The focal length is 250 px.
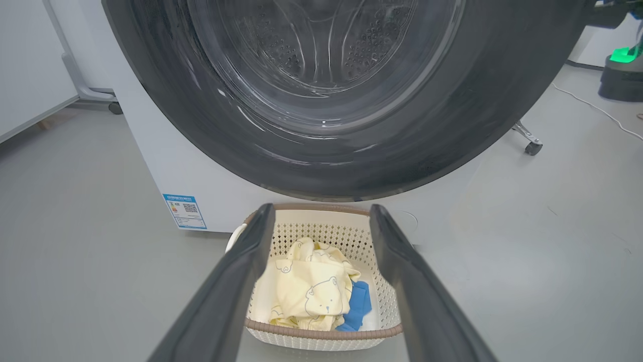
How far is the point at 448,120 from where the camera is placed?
323 millimetres

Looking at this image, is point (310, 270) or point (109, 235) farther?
point (109, 235)

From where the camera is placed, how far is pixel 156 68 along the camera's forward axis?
30.7 centimetres

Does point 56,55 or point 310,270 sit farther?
point 56,55

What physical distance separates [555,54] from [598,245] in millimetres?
712

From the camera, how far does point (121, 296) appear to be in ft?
1.496

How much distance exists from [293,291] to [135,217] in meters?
0.468

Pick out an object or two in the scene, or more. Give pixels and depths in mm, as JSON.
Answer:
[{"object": "blue label", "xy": [184, 211], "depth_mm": 512}]

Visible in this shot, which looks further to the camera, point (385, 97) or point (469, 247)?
point (469, 247)

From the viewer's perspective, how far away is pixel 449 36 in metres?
0.284

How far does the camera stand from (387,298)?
17.40 inches

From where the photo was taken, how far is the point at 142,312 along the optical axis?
0.438 metres

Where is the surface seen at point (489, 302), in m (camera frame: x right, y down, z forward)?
(0.349, 0.264, 0.501)

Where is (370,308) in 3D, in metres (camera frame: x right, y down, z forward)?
(0.093, 0.249, 0.458)

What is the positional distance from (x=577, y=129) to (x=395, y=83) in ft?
4.992

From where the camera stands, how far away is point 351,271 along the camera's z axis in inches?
17.04

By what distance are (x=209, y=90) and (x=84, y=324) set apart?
1.540ft

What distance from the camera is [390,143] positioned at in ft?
1.157
